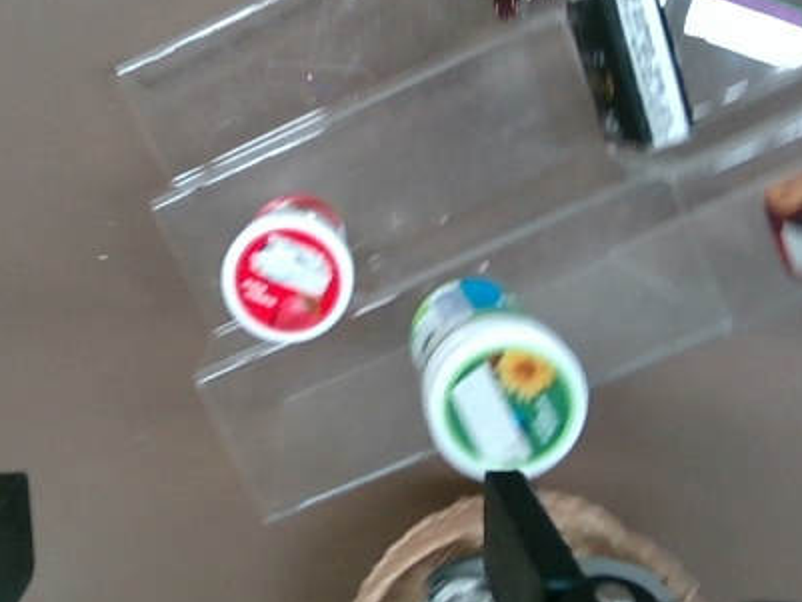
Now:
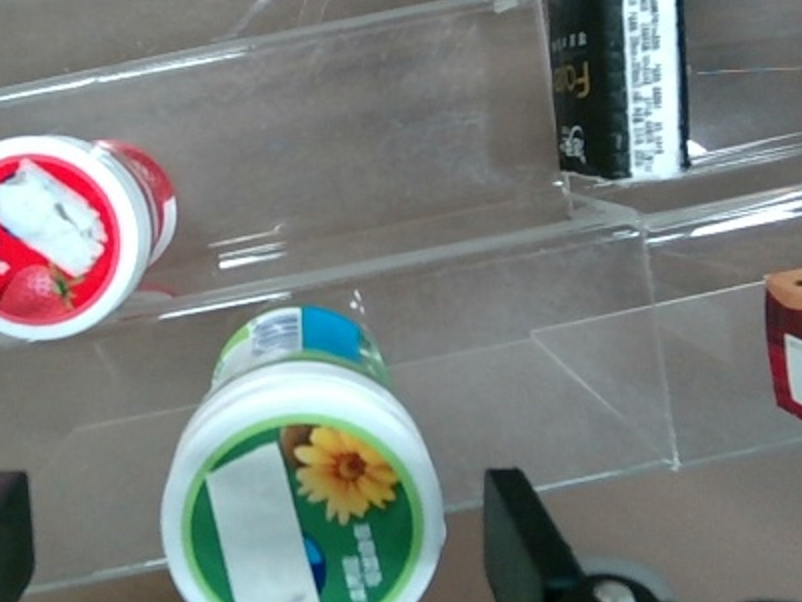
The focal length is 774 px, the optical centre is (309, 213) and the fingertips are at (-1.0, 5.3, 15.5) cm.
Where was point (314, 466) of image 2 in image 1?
[506, 374]
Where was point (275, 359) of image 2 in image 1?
[463, 320]
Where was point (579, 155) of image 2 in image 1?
[616, 131]
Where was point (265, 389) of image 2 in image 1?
[467, 338]
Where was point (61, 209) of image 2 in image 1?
[299, 258]
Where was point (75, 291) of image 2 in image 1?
[319, 306]
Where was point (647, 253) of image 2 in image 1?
[678, 190]
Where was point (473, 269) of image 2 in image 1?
[562, 227]
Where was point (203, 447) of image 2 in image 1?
[443, 379]
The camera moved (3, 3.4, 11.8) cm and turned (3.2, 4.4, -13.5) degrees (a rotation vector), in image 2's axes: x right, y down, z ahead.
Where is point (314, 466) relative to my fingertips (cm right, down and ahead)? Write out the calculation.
Same point in image 1: (506, 374)
Lens distortion: small
Corrected for the turn = (506, 374) rotated by (-3.2, -4.4, 13.5) degrees = (399, 451)
Disparity in x = 399 - 314 = 85 px
Pixels from centre = 399 - 309 = 90 px
Depth = (focal length · move right - pixels from centre · move ahead) / disparity = (774 · 3 - 90 · 11.8) / 85 = (2322 - 1062) / 85 = 1260 / 85 = 14.8 cm
Right of the camera = (x - centre x) · depth / focal length = (314 - 309) · 14.8 / 774 = 0.1 cm
Down from the camera = (y - centre y) · depth / focal length = (466 - 213) · 14.8 / 774 = 4.8 cm
Offset = (right, down, depth) - fingertips = (0.1, 4.8, 14.8) - (-1.0, 5.3, 15.5) = (1.1, -0.5, -0.7) cm
If I closed now, would that point be between the fingertips? yes
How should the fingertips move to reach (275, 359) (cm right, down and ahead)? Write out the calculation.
Same point in image 1: (463, 320)
Lens distortion: small
Corrected for the turn = (463, 320) rotated by (-3.2, -4.4, 13.5) degrees = (370, 389)
Disparity in x = 370 - 275 = 95 px
Pixels from centre = 370 - 309 = 61 px
Depth = (focal length · move right - pixels from centre · move ahead) / disparity = (774 · 3 - 61 · 11.8) / 95 = (2322 - 719.8) / 95 = 1602.2 / 95 = 16.9 cm
Right of the camera = (x - centre x) · depth / focal length = (275 - 309) · 16.9 / 774 = -0.7 cm
Down from the camera = (y - centre y) · depth / focal length = (359 - 213) · 16.9 / 774 = 3.2 cm
Offset = (right, down, depth) - fingertips = (-0.7, 3.2, 16.9) - (-1.0, 5.3, 15.5) = (0.3, -2.1, 1.4) cm
If I closed now, would that point be between the fingertips? no
